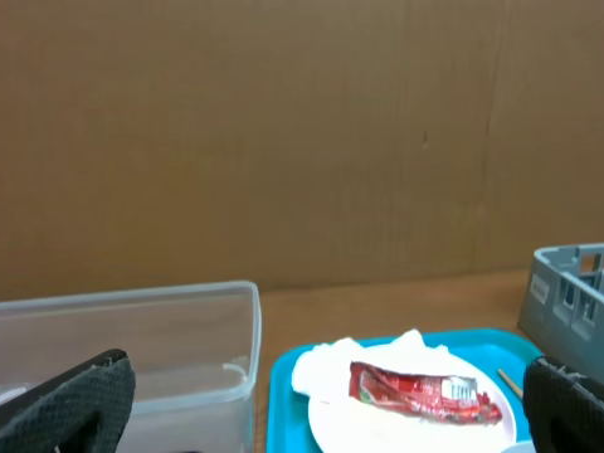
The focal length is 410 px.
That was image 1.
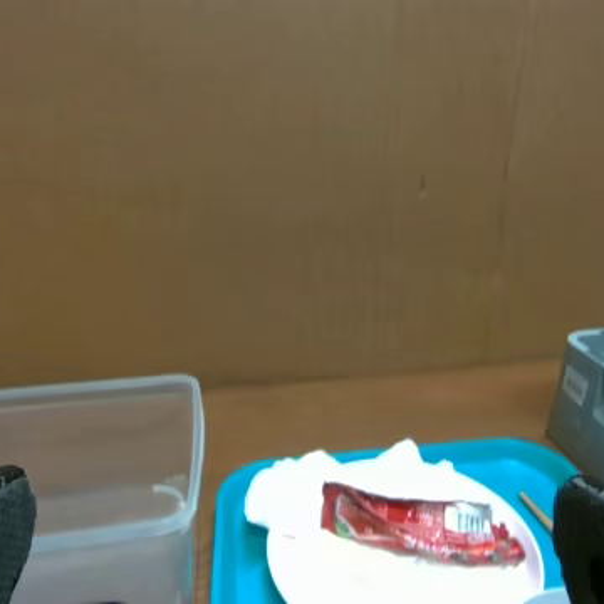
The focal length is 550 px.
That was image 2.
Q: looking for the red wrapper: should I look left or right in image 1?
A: right
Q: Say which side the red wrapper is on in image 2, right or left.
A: right
